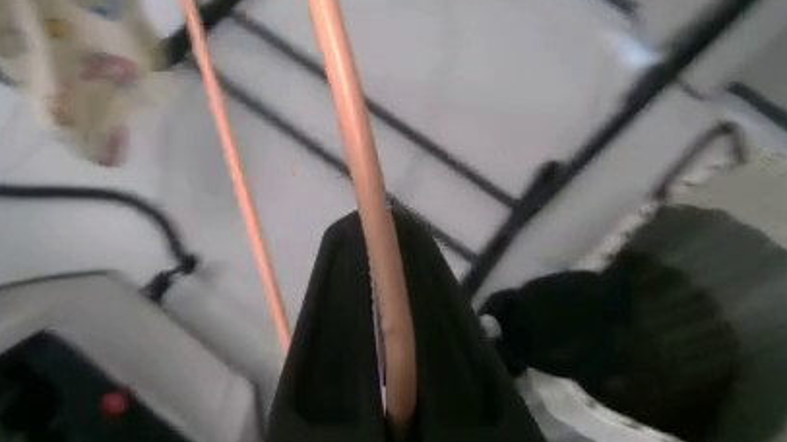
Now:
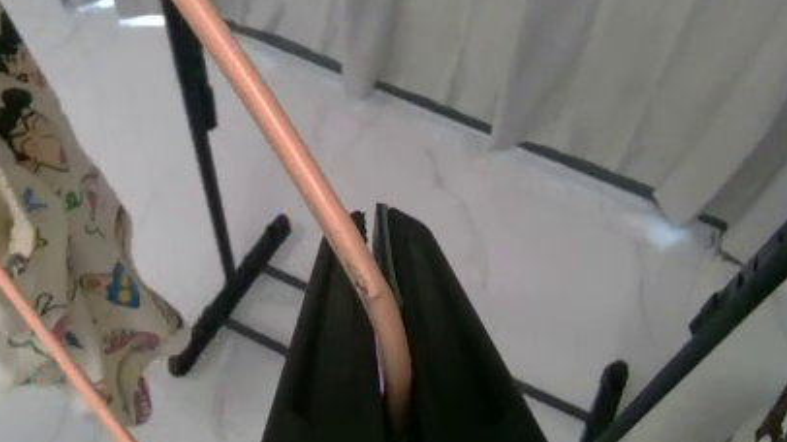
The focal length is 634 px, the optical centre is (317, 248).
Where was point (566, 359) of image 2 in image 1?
[506, 148]
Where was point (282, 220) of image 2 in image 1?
out of view
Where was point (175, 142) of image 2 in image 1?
out of view
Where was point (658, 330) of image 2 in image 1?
hidden
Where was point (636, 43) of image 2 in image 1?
out of view
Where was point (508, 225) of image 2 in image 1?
[486, 16]
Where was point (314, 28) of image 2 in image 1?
out of view
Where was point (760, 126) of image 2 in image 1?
out of view
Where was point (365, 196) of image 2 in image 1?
out of view
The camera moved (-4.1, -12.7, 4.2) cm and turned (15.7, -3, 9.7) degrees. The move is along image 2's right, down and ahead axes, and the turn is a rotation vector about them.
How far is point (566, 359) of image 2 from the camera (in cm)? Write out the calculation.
In image 1: (506, 148)
Lens distortion: small
Corrected for the turn = (506, 148) rotated by (-15.7, 3, -9.7) degrees = (535, 288)
Disparity in y = 288 - 359 = -71 px
Pixels from centre = 288 - 248 = 40 px
Depth = (focal length · move down - pixels from centre · move ahead) / disparity = (634 · (-12.7) - 40 · 4.2) / (-71) = (-8051.8 - 168) / (-71) = -8219.8 / (-71) = 115.8 cm
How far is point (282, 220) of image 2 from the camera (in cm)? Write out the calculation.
In image 1: out of view, so can't triangulate
Depth by eye ≈ 132.9 cm
